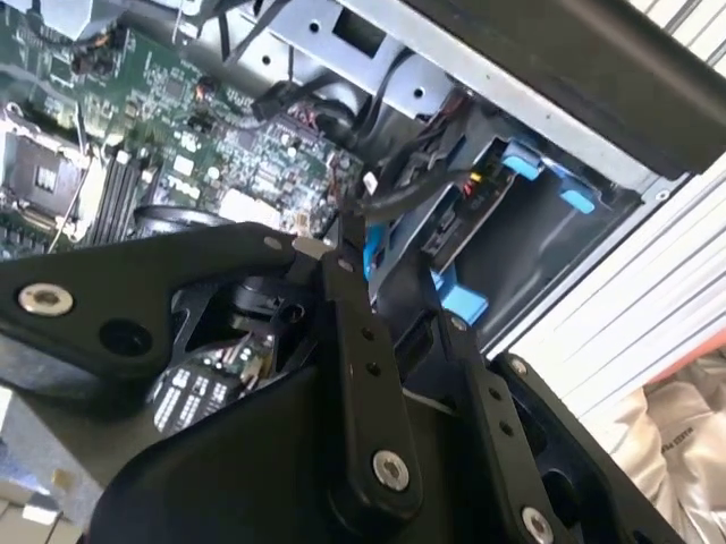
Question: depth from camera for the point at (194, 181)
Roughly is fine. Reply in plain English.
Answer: The point at (194, 181) lies at roughly 353 mm from the camera.

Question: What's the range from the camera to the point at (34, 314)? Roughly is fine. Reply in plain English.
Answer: From the viewpoint of this photo, the point at (34, 314) is 62 mm away.

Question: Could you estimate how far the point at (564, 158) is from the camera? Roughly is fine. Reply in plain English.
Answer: In camera coordinates, the point at (564, 158) has a depth of 190 mm.

